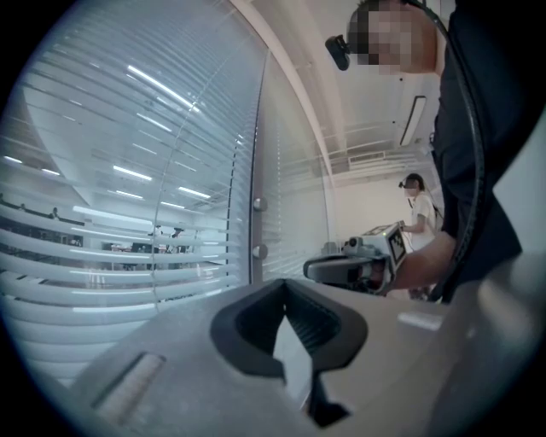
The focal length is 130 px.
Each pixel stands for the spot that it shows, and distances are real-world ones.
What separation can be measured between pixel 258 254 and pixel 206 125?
28.0cm

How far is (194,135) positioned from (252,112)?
230mm

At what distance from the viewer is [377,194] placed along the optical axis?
2516mm

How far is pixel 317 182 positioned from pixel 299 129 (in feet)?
1.460

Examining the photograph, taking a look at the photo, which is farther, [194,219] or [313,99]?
[313,99]

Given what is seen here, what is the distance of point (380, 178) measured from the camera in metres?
2.543

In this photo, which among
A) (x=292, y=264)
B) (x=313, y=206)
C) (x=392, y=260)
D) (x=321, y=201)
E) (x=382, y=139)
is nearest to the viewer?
(x=392, y=260)

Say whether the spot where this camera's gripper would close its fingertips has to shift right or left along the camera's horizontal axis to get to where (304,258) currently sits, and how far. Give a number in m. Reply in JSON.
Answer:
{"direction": "right", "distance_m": 0.123}

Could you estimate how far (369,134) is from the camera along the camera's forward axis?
6.731 ft

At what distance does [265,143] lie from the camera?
1.314ft

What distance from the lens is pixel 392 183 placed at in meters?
2.369

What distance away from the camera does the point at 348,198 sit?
2831 millimetres

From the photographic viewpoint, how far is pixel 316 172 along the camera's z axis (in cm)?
106.1

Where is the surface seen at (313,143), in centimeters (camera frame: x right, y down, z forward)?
(37.0, -72.8, 116.8)

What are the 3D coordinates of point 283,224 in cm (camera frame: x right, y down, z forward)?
(2.4, 2.6, 44.0)

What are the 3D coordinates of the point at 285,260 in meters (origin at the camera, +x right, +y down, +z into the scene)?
(0.030, 0.151, 0.424)

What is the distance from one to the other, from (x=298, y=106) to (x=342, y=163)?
8.008 ft

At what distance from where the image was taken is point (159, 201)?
0.460 ft

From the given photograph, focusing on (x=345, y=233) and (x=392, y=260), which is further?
(x=345, y=233)

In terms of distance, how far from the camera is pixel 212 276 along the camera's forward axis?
19.6 centimetres

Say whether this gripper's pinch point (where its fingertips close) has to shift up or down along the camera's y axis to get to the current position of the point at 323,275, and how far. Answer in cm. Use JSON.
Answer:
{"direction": "down", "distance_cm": 2.7}

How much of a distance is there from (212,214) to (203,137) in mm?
147

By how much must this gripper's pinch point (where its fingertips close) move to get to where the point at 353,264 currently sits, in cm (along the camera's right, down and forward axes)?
(10.2, 1.5, 5.2)

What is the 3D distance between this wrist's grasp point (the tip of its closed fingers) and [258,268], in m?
0.169

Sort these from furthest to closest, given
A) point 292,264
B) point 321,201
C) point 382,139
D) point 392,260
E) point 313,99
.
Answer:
point 382,139
point 313,99
point 321,201
point 292,264
point 392,260

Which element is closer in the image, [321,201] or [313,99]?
[321,201]

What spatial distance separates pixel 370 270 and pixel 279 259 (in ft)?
0.880
